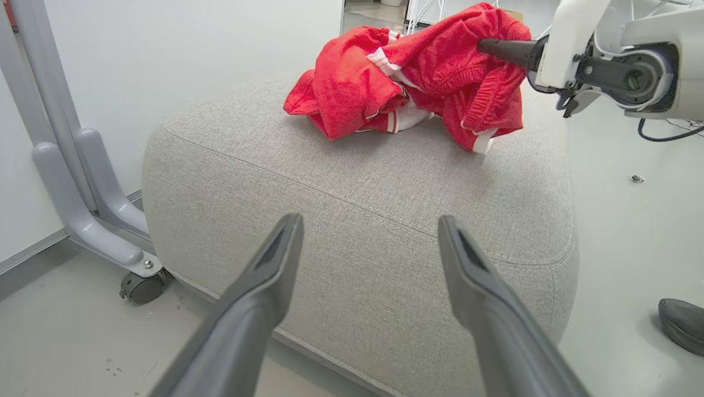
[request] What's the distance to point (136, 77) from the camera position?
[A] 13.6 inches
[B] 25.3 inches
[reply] B
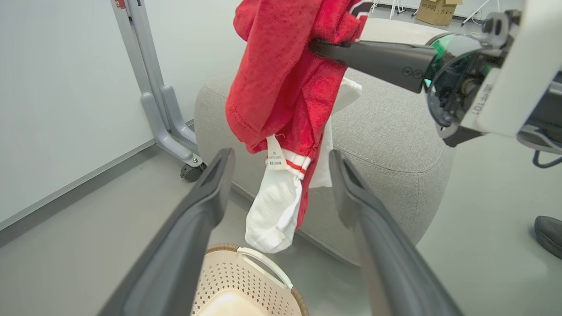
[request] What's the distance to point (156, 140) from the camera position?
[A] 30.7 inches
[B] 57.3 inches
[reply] A
